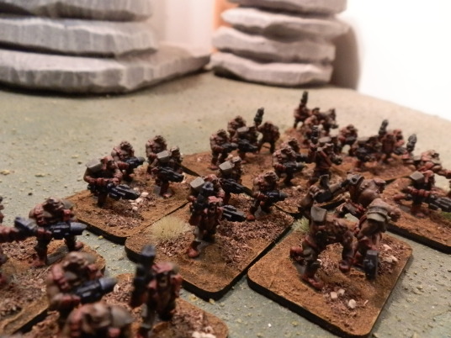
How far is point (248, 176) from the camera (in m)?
0.17
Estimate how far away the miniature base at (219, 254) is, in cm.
11.1
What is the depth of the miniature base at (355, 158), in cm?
15.4
